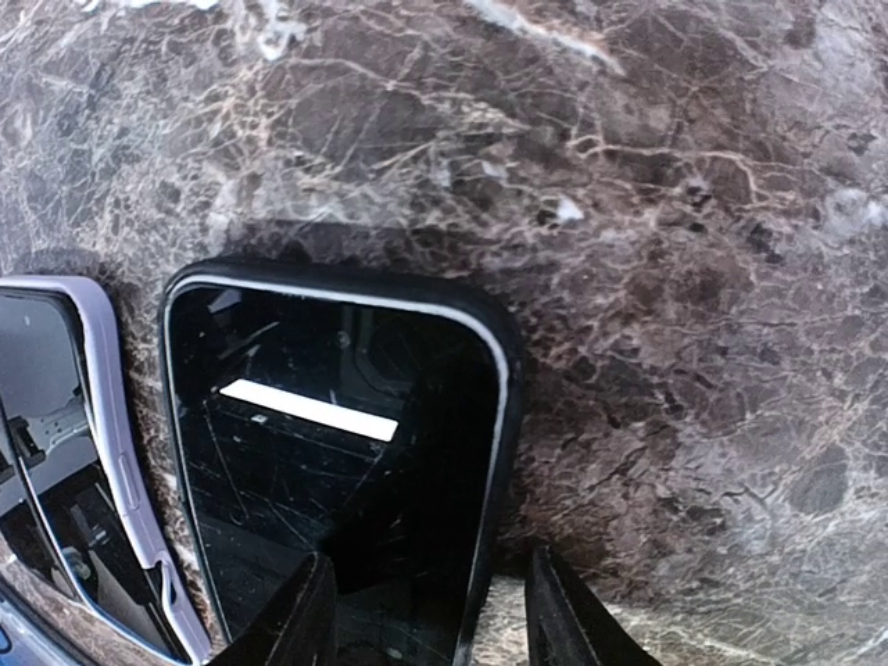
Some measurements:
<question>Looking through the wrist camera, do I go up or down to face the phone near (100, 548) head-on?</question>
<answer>Down.</answer>
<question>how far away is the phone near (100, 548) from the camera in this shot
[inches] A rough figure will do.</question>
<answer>5 inches.</answer>
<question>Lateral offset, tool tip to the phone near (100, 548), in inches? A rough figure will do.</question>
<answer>5 inches to the left.</answer>
